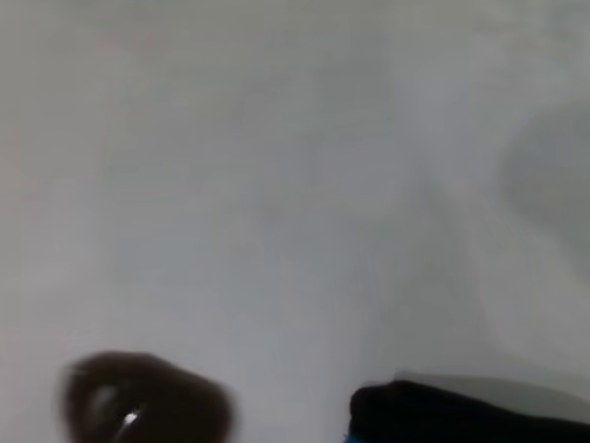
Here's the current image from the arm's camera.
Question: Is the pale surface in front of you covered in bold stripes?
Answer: No, it is a mostly plain, greyish-white surface with soft shadows.

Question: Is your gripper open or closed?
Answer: It looks open, if the two dark shapes at the bottom edge are its fingers, since there is a gap between them.

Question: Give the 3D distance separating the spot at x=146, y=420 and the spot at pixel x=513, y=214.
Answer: The actual distance between the spot at x=146, y=420 and the spot at pixel x=513, y=214 is close to 12.0 cm.

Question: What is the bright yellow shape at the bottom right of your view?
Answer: It's black, not yellow.

